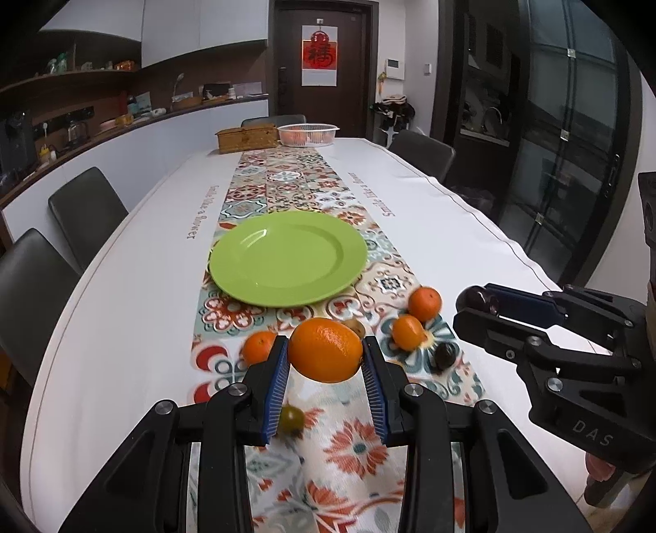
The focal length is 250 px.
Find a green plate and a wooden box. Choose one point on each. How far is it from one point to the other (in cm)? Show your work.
Green plate: pixel (287, 258), depth ≈ 35.6 cm
Wooden box: pixel (247, 138), depth ≈ 90.2 cm
Gap in the image plane ≈ 61.7 cm
Depth gap = 90.2 - 35.6 = 54.6 cm
Distance = √(gap in the image plane² + depth gap²) = √(61.7² + 54.6²) = 82.4 cm
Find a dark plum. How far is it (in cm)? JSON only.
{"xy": [445, 356], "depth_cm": 21.8}
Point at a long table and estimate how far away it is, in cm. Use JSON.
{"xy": [135, 278], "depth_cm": 32.6}
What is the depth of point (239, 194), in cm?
55.6
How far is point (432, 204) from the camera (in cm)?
53.5
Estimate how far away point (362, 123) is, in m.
2.166
